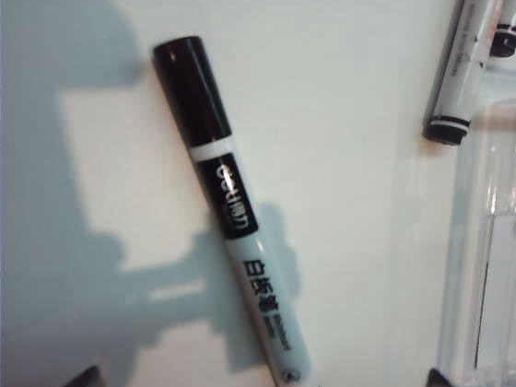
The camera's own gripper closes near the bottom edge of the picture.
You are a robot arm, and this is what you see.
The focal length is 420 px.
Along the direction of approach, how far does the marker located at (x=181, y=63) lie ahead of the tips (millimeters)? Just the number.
70
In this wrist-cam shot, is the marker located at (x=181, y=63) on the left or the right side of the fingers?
left
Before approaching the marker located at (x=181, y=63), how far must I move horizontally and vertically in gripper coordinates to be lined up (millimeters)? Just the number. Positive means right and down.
-29, -58
